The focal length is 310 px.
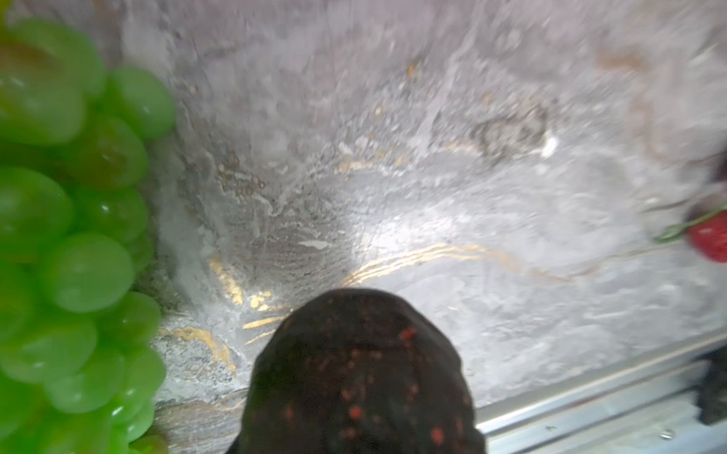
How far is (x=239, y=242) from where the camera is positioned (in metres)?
0.121

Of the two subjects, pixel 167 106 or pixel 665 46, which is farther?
pixel 665 46

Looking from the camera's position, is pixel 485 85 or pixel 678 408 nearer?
pixel 485 85

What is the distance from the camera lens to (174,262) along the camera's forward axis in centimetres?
11.7

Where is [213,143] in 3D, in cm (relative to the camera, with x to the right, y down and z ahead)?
(-5.3, -2.7, 10.9)

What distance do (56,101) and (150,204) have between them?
0.052m

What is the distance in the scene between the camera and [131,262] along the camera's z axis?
81 millimetres

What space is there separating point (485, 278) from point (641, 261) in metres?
0.100

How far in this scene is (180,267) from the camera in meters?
0.118

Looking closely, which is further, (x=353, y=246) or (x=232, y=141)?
(x=353, y=246)

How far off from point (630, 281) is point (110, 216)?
24.9 centimetres

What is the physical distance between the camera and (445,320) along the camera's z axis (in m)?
0.160

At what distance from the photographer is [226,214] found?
117 mm

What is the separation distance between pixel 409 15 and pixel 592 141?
101mm

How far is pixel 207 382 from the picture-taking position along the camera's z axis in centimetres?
13.6

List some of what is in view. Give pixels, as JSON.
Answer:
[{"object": "dark oval avocado", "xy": [360, 394]}]

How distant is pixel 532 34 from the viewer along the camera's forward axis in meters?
0.127

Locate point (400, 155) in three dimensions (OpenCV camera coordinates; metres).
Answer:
(0.015, -0.026, 0.127)
